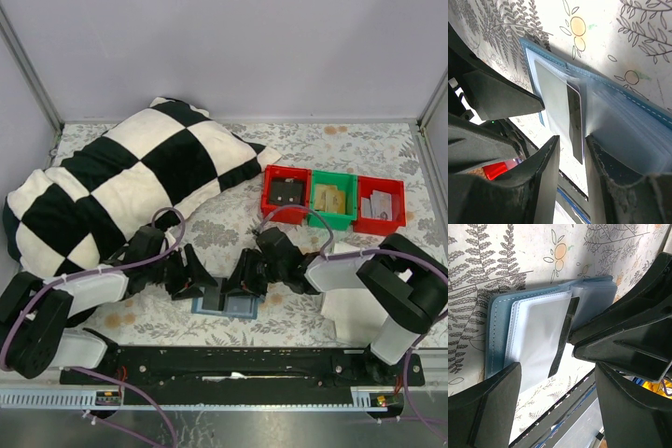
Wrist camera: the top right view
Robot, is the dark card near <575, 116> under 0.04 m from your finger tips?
Yes
